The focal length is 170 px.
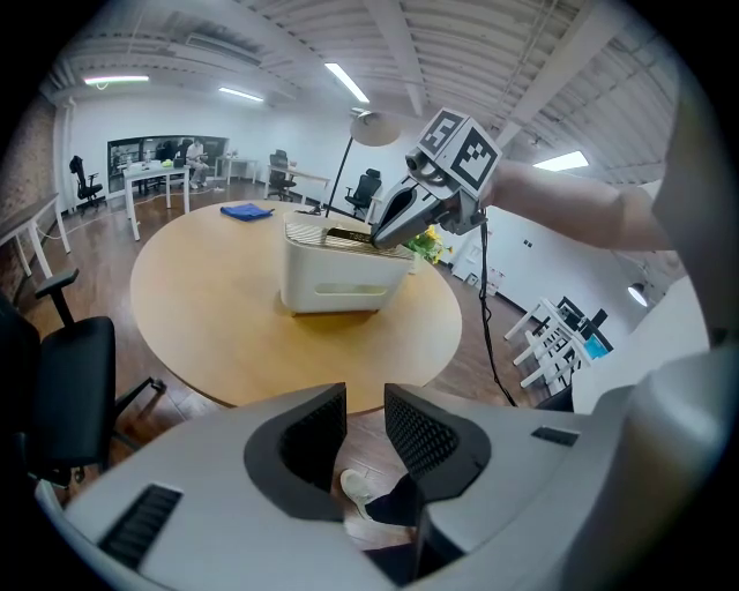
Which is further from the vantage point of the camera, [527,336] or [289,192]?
[289,192]

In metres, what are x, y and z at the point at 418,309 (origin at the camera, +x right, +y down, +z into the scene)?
(0.116, 0.041, 0.407)

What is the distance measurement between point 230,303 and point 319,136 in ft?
14.875

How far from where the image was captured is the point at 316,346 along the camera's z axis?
0.767ft

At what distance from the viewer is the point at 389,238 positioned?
0.220 m

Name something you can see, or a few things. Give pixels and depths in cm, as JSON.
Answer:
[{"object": "round table", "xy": [221, 329], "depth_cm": 19.2}, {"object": "white box", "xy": [341, 278], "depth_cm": 23.3}]

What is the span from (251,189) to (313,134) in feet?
6.188

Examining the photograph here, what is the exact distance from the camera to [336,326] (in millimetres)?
276

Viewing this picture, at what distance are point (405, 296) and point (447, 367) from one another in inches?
46.56

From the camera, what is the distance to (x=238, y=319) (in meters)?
0.216

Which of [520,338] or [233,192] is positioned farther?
[233,192]

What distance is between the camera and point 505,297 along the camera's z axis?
3.406 m

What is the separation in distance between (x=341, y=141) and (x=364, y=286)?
4.243 meters

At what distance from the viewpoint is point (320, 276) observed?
217mm

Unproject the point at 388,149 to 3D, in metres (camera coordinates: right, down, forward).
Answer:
(0.370, -2.856, 2.888)

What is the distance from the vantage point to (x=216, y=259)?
0.289 meters

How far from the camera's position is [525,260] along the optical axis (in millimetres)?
2964
